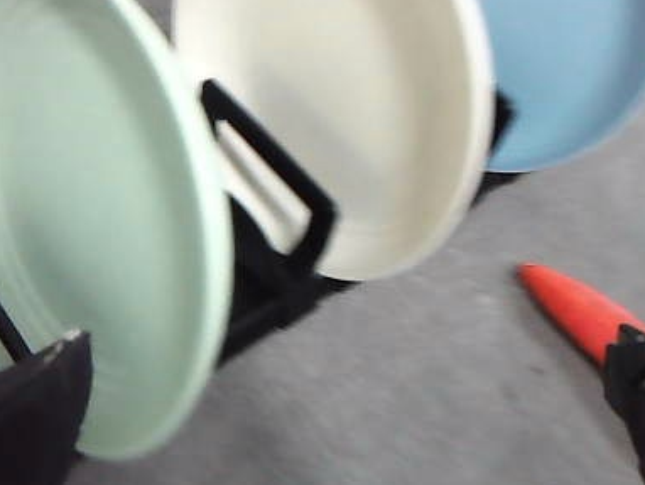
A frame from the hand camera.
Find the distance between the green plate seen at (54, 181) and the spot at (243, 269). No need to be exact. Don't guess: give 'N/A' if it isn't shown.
4 in.
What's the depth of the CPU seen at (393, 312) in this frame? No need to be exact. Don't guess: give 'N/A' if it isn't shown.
N/A
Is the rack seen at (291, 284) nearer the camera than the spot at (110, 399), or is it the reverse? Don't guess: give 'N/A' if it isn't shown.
The spot at (110, 399).
